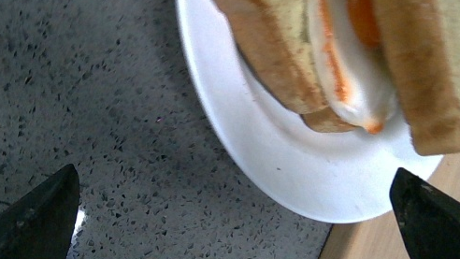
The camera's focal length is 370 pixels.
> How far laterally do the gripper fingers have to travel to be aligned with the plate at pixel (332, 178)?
The lateral move that lines the hand up with the plate at pixel (332, 178) is 5.4 cm right.
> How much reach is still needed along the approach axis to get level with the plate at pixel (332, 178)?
Depth-wise, along the approach, the plate at pixel (332, 178) lies in front of the fingers by 6.0 cm.
